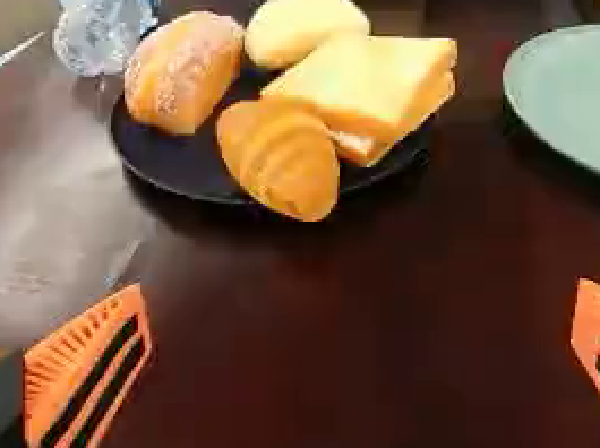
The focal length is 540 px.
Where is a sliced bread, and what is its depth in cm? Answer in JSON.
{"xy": [372, 89], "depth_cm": 37.5}
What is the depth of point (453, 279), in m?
0.303
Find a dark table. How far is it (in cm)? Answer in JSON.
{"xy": [340, 376], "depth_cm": 25.7}
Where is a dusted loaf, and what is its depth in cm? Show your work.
Location: (182, 71)
Edges: (142, 40), (223, 94)
Span in the image = sqrt((223 - 142)**2 + (94 - 40)**2) = 97 px
Real span ~ 7.0 cm
Distance from the camera = focal length * real span / span in the image = 540 * 7.0 / 97 = 39.0 cm
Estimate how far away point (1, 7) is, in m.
0.765
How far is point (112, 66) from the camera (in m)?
0.475
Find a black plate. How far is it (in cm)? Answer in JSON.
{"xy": [164, 168], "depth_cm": 36.8}
